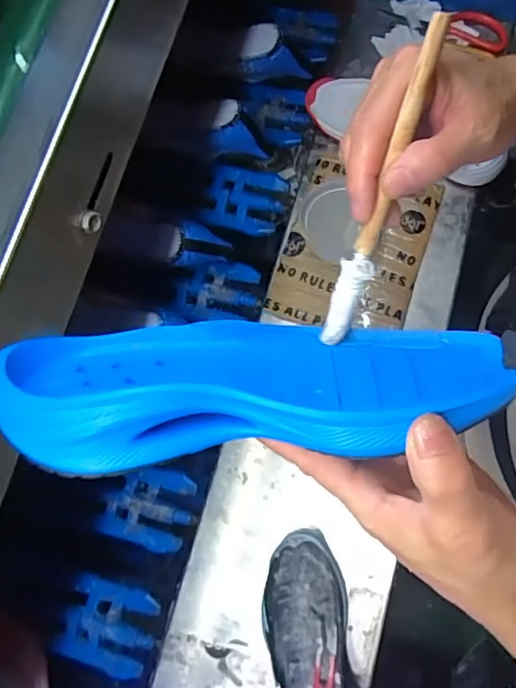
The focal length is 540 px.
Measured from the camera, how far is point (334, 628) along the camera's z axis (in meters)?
0.633

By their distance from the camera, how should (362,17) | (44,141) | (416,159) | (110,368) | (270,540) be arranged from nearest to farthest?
(416,159) < (110,368) < (44,141) < (270,540) < (362,17)

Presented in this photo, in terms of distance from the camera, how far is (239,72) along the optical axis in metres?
0.783

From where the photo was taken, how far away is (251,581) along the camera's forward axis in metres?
0.686

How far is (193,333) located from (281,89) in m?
0.630

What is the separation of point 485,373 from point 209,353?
0.486 ft

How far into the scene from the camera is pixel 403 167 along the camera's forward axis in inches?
9.90

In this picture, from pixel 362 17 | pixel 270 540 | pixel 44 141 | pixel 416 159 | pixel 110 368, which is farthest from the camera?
pixel 362 17

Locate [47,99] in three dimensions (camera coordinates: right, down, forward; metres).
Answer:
(-0.132, -0.162, 0.365)

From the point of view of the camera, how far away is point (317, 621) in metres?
0.640

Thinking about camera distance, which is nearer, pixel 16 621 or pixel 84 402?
pixel 84 402

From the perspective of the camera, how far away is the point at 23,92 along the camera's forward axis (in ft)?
1.211

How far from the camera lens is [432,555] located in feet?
0.827

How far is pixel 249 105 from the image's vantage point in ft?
2.658

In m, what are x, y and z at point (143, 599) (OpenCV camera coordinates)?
(-0.128, 0.307, 0.749)

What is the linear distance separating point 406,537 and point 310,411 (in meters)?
0.083

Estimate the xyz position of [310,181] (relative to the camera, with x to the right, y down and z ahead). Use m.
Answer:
(0.075, -0.228, 0.718)

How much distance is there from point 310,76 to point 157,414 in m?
0.689

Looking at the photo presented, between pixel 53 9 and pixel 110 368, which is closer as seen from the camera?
pixel 110 368

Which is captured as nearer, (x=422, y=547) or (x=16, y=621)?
(x=422, y=547)

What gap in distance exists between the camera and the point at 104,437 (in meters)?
0.259

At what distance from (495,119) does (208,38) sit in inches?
25.00

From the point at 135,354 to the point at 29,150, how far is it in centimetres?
15.4
